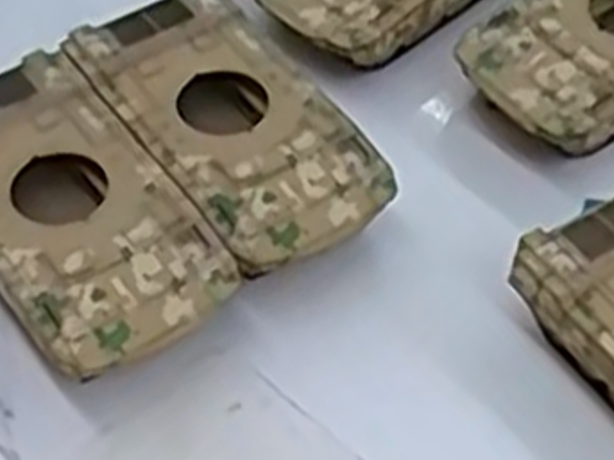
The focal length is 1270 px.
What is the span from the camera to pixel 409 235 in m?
0.347

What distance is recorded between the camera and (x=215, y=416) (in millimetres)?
306

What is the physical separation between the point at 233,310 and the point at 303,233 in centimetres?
2.7

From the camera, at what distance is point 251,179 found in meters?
0.324

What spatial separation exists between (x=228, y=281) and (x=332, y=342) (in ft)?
0.109

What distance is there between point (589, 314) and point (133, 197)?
11.6 cm

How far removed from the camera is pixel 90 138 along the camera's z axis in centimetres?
33.2

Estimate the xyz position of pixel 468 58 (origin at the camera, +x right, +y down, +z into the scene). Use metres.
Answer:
(0.045, -0.048, 0.359)

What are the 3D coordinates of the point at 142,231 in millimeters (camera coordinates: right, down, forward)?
(-40, 0, 311)

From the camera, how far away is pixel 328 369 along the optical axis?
0.317 meters

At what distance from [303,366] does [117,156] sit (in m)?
0.072

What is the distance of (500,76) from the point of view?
0.356 metres

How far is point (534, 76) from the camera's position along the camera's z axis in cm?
35.5

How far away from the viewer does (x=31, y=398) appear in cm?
30.9

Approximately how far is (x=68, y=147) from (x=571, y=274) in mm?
133

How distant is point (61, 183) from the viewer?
327 mm

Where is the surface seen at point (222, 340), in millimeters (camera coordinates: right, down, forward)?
(-21, 28, 318)

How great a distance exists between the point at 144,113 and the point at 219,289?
6.0 cm
